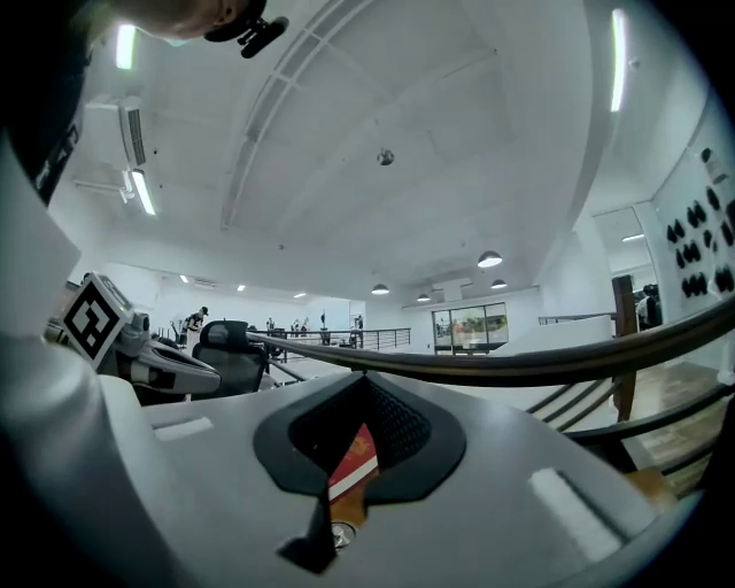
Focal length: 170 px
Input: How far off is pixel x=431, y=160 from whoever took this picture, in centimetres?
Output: 220.5 cm
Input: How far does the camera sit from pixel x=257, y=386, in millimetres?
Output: 745 mm
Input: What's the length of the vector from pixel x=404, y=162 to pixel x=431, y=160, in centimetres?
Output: 40.9 cm
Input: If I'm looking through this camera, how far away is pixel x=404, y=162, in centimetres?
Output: 227.8 cm
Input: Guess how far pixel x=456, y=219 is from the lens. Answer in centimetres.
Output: 338.2 cm
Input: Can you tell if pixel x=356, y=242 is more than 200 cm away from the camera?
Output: Yes
